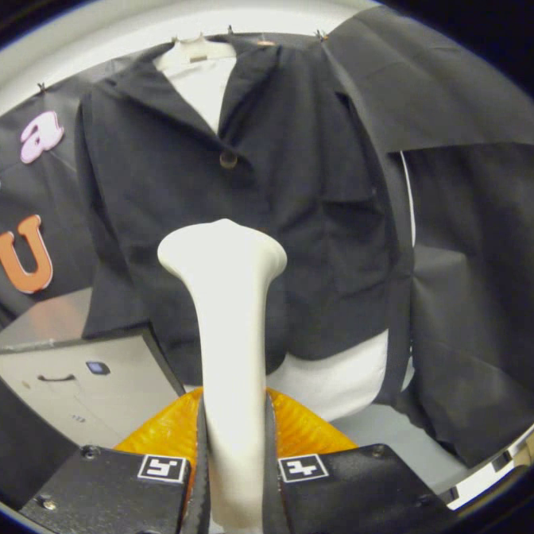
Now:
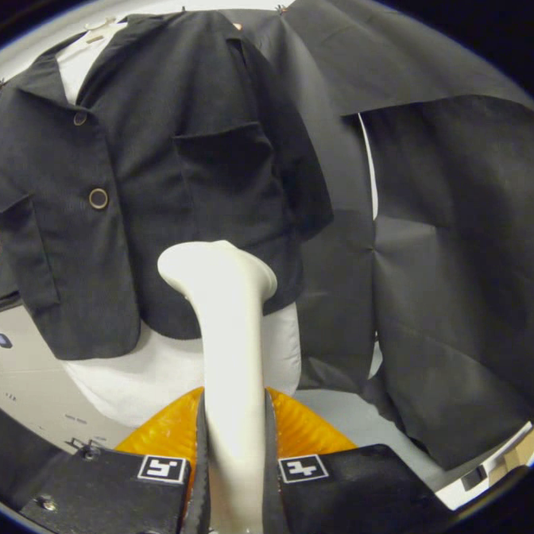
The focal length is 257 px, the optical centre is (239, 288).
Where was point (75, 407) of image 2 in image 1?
hidden
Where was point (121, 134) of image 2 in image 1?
[272, 186]
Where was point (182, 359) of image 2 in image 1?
[308, 375]
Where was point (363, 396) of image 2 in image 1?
[396, 407]
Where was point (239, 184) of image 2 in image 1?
[364, 241]
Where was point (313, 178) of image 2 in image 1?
[392, 228]
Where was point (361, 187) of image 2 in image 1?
[403, 219]
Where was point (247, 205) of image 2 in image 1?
[366, 257]
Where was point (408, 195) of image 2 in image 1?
[442, 226]
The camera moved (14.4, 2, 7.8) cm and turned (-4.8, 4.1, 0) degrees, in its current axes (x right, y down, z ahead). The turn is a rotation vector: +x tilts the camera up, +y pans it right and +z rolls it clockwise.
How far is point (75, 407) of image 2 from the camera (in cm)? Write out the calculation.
In image 1: hidden, so can't triangulate
Depth by eye ≈ 43.1 cm
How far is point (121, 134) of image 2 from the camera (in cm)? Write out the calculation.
In image 1: (272, 186)
Lens distortion: too large to triangulate
Depth by eye ≈ 20.0 cm
